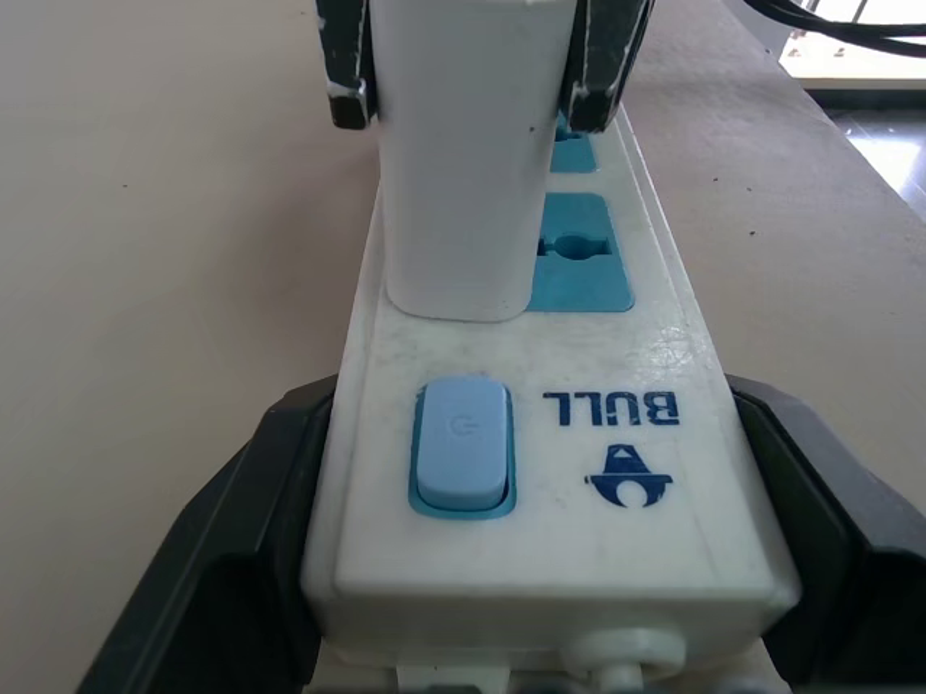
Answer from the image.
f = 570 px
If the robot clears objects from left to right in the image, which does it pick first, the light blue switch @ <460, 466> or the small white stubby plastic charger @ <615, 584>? the light blue switch
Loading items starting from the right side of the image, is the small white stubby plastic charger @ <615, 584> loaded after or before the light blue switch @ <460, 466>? before
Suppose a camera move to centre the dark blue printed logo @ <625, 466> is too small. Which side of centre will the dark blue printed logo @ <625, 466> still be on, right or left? right
